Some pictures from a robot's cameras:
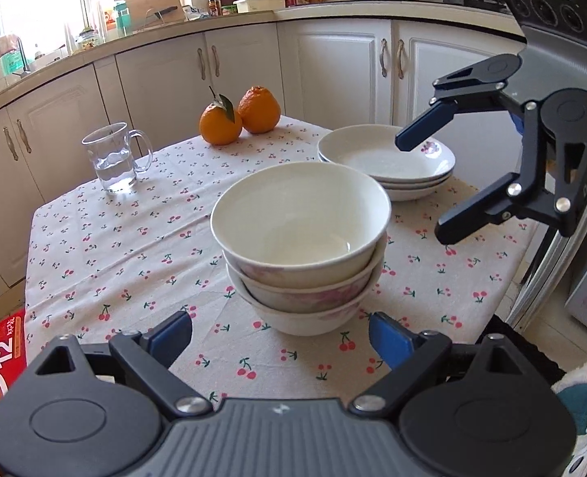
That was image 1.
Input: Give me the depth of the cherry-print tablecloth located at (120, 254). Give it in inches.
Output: 12 in
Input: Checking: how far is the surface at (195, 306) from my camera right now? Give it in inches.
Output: 10 in
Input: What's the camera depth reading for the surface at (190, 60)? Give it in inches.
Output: 41 in
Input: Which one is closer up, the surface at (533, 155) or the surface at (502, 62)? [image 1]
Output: The surface at (533, 155)
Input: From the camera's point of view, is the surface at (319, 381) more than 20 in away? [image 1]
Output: Nope
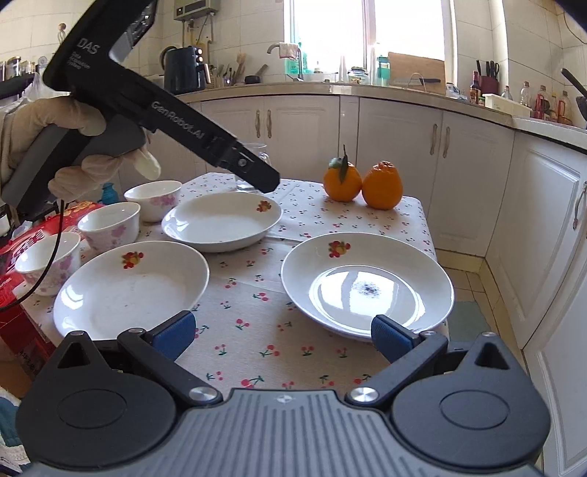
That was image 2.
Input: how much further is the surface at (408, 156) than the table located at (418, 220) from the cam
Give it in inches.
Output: 25 in
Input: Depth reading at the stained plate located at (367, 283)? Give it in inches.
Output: 12 in
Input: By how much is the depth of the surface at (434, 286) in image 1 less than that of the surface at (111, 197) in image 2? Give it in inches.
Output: 50 in
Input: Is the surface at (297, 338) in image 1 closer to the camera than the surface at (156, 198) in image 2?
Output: Yep
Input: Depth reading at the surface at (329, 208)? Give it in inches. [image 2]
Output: 20 in
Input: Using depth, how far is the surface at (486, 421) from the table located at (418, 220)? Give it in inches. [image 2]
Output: 19 in
